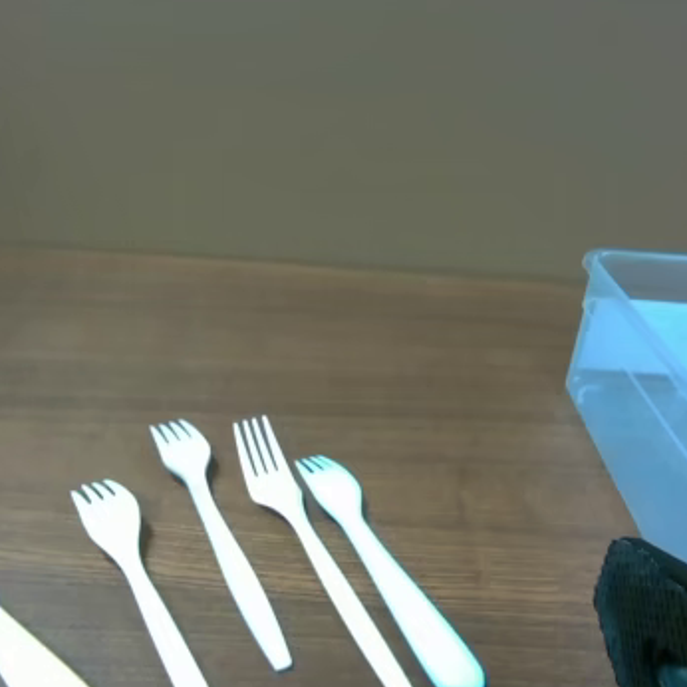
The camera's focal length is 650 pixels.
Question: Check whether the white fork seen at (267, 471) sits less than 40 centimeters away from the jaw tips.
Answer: Yes

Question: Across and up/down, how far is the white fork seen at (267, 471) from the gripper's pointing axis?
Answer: Left: 1.9 centimeters, then down: 15.3 centimeters

